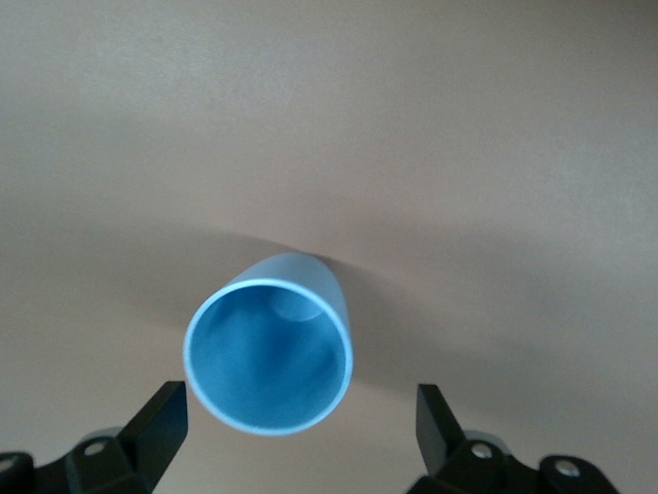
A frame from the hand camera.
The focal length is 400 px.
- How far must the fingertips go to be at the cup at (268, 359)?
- Something like 92 millimeters.
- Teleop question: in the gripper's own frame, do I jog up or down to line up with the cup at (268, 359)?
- Move down.
